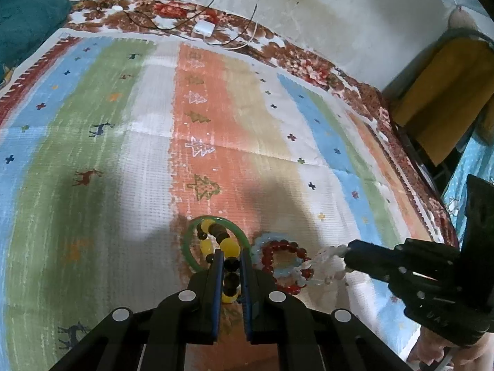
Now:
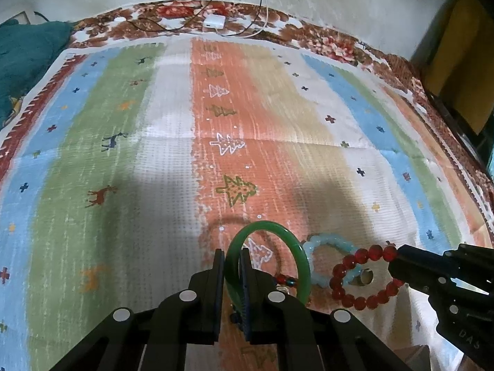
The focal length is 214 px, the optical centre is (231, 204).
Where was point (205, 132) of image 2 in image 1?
[182, 134]
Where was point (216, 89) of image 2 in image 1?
[195, 96]
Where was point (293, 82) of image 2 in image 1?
[264, 99]
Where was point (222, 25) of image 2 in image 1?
[210, 33]
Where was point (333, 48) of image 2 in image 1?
[309, 71]
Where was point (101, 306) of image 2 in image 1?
[82, 276]
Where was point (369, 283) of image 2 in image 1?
[309, 278]
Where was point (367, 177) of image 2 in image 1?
[317, 191]
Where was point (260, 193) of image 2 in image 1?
[222, 192]
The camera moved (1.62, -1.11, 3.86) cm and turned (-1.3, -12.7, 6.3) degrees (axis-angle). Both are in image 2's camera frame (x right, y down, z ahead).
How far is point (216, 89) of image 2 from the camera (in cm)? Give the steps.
Same point in image 1: (195, 96)
Lens distortion: too large to triangulate
Depth ≈ 31.7 cm
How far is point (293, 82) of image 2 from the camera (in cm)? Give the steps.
Same point in image 1: (264, 99)
Lens distortion: too large to triangulate
Depth ≈ 38.4 cm
